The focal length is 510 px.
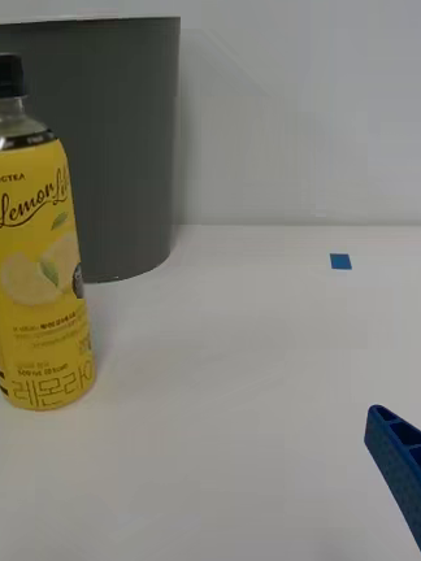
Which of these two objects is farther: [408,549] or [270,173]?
[270,173]

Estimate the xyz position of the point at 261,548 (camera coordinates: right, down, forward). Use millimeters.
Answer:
(23, 123, 233)

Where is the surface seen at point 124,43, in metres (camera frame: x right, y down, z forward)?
(-0.066, -0.182, 0.387)

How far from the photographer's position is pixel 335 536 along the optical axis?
0.24 m

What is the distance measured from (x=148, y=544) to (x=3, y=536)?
7.0 centimetres

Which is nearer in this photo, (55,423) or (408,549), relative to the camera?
(408,549)

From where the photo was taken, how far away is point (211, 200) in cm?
60.8

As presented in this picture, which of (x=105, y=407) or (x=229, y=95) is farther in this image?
(x=229, y=95)

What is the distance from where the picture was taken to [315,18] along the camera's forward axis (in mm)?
517

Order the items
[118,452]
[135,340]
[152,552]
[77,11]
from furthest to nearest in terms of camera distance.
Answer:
[77,11]
[135,340]
[118,452]
[152,552]

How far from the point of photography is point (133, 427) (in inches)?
12.00

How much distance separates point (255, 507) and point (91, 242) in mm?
282

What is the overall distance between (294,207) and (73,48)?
32.0 cm

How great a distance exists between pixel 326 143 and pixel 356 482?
1.314 feet

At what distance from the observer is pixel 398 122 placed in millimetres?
559

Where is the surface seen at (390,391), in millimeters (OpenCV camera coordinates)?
(116, 72, 337)

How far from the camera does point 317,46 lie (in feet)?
1.73

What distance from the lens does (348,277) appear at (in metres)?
0.49

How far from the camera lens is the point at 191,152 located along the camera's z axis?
1.913 feet

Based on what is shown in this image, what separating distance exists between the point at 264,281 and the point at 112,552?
0.30 meters

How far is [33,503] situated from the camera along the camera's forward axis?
0.25m

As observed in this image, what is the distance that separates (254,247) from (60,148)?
31.3 centimetres

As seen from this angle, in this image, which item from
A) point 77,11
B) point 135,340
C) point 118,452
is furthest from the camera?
point 77,11
